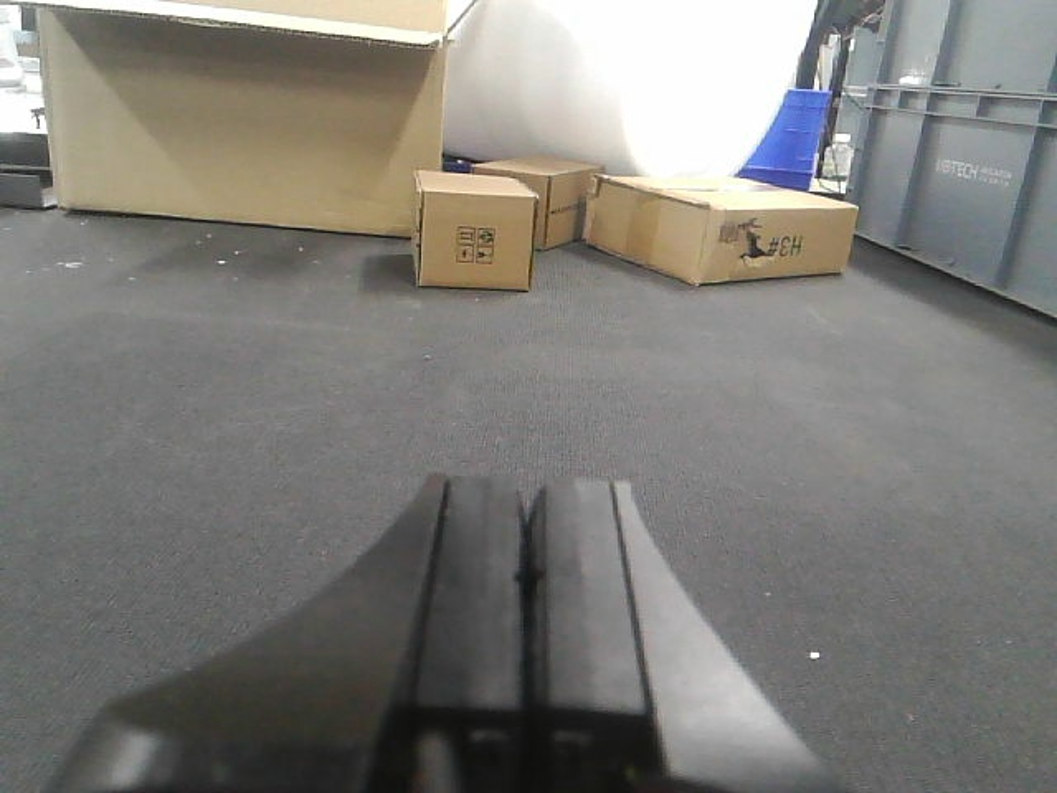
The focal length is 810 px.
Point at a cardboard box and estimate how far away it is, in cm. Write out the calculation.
Location: (691, 230)
Edges: (585, 229), (853, 234)
Size in the image = √((853 - 585)² + (234 - 229)²) = 268 px
Physical size ≈ 32.3 cm
Depth = focal length · physical size / size in the image = 810 · 32.3 / 268 = 97.6 cm
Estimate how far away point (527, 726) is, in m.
0.075
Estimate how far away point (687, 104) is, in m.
1.091
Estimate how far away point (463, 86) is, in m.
1.182
